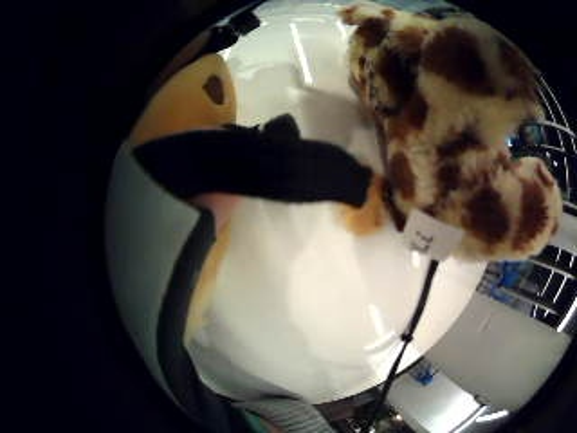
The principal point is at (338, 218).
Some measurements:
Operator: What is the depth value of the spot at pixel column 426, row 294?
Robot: About 12.8 cm from the camera.
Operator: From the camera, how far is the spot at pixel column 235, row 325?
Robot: It's roughly 9.4 cm from the lens.
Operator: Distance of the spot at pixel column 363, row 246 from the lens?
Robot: Around 10.5 cm.
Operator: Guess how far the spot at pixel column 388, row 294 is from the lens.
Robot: I'd estimate 11.7 cm.
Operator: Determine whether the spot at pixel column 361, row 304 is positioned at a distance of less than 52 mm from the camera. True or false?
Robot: False
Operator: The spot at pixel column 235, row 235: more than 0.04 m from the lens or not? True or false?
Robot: True
